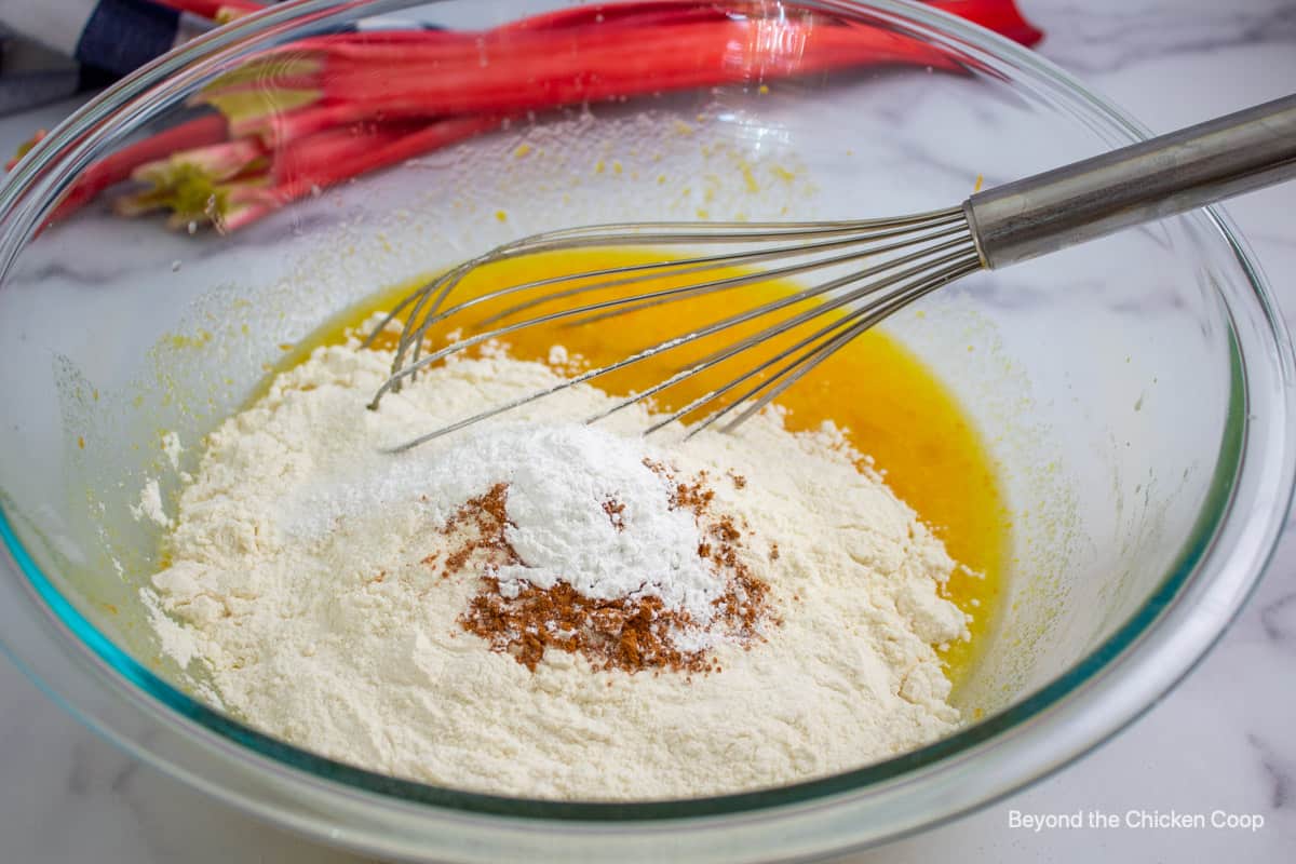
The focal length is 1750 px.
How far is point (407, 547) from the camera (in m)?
0.34
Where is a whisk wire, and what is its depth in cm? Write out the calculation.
Location: (811, 248)
Endpoints: (370, 337), (977, 265)
Apparent size = √((977 − 370)² + (337 − 265)²) = 611 px
Actual size ≈ 13.1 cm
Depth = focal length × actual size ÷ apparent size = 1750 × 13.1 ÷ 611 = 37.5 cm
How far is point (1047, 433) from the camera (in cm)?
37.5
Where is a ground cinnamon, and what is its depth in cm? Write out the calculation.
Location: (603, 619)
Endpoints: (442, 572), (766, 602)
Apparent size = √((766 − 442)² + (602 − 572)²) = 325 px
Actual size ≈ 6.2 cm
Depth = focal length × actual size ÷ apparent size = 1750 × 6.2 ÷ 325 = 33.4 cm
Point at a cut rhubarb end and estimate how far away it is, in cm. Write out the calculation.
Location: (203, 163)
Endpoints: (131, 176), (265, 151)
Apparent size = √((265 − 131)² + (176 − 151)²) = 136 px
Actual size ≈ 3.0 cm
Depth = focal length × actual size ÷ apparent size = 1750 × 3.0 ÷ 136 = 38.6 cm
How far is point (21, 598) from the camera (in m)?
0.30
